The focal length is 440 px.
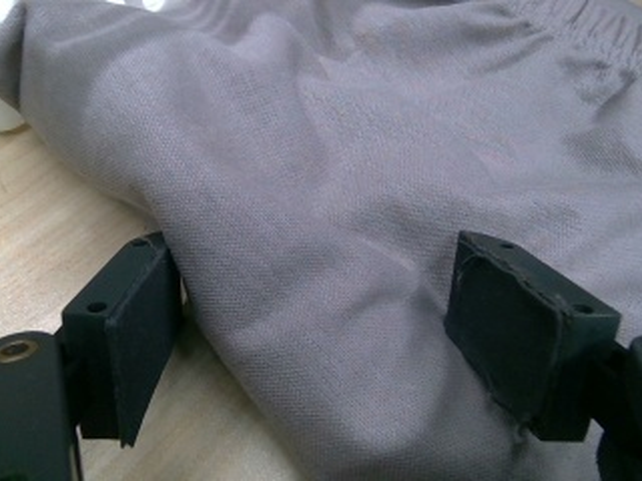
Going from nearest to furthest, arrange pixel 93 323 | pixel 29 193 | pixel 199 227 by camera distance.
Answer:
pixel 93 323 → pixel 199 227 → pixel 29 193

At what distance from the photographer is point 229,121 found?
0.093 metres

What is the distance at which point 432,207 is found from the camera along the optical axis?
0.103 meters

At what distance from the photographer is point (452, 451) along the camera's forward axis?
3.21 inches

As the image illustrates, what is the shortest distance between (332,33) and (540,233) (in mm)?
89

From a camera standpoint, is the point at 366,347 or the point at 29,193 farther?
the point at 29,193

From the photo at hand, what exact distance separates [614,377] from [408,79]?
102 mm

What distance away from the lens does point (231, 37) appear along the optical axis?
0.411 feet

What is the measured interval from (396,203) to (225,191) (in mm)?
40

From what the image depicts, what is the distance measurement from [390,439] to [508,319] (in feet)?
0.098

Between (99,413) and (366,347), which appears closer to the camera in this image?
(99,413)

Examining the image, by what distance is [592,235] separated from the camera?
0.373 feet

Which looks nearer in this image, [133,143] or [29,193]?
[133,143]

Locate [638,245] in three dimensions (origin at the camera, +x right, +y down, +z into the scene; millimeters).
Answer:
(79, 1, 116)

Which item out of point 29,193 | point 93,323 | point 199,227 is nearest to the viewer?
point 93,323

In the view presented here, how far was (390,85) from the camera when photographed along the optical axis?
5.23 inches

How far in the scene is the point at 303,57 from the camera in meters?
0.128

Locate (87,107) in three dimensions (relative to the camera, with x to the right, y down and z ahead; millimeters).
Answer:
(-47, -27, 84)

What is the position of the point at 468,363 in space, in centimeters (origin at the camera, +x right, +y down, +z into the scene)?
(3.0, 2.5, 9.1)

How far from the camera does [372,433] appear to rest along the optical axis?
0.256ft

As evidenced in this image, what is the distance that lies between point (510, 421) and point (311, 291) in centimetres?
4.5

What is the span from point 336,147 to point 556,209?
58mm

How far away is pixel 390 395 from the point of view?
83 millimetres
